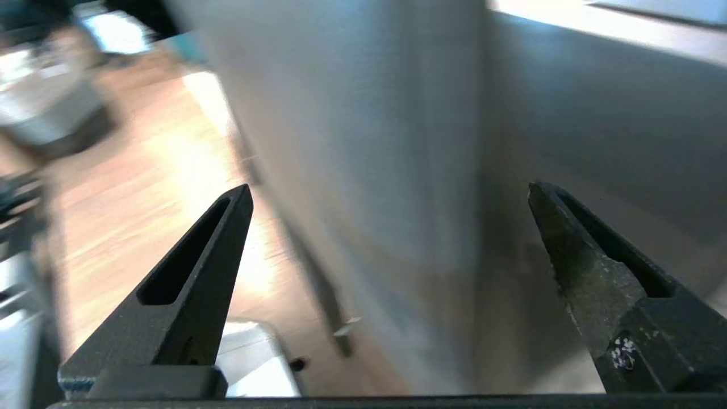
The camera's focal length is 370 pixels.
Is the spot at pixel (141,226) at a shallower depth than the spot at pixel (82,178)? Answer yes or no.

Yes.

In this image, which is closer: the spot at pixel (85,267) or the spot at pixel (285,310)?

The spot at pixel (285,310).

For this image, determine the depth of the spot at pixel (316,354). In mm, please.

812 millimetres.

